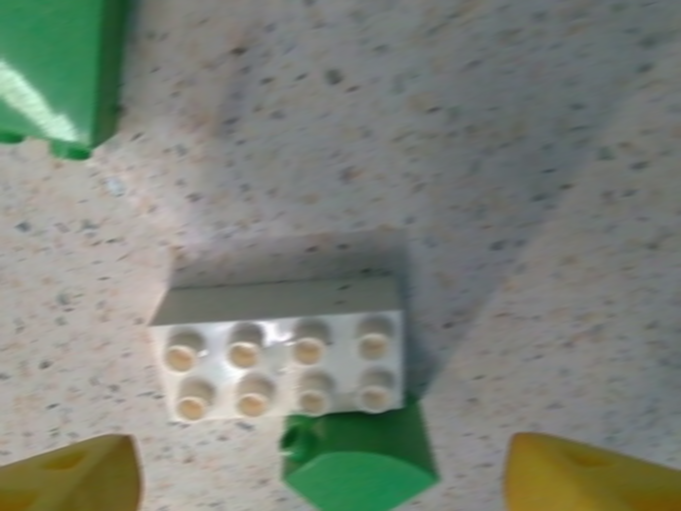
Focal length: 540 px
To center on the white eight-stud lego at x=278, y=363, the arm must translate left.
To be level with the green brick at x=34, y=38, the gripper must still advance 49 mm.
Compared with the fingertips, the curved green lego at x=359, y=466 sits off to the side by 11 mm to the right.
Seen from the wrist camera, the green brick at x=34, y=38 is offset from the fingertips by 59 mm to the left.
